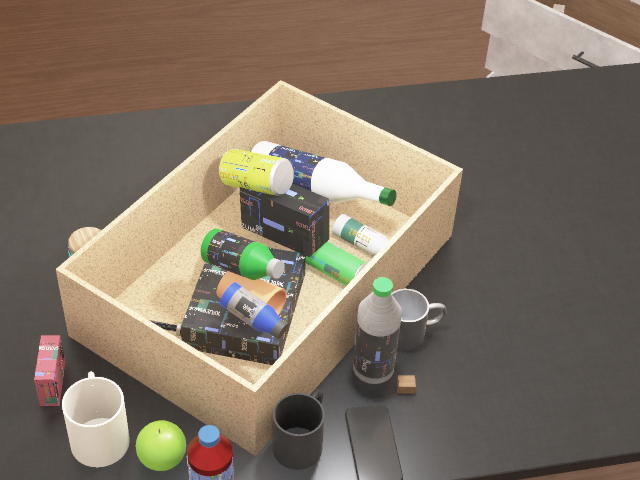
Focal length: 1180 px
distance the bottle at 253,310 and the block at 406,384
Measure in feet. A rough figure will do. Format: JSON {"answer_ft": 1}
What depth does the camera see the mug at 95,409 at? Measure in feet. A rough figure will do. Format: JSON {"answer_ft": 6}
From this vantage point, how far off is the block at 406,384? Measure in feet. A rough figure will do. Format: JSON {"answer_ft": 6}
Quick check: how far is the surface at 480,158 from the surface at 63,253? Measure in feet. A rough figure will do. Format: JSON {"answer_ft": 3}
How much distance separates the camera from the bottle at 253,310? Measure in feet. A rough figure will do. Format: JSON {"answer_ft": 6}
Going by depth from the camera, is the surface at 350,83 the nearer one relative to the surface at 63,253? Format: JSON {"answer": false}
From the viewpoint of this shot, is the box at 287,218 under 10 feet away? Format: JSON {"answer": true}
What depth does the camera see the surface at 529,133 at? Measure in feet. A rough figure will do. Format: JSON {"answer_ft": 8}
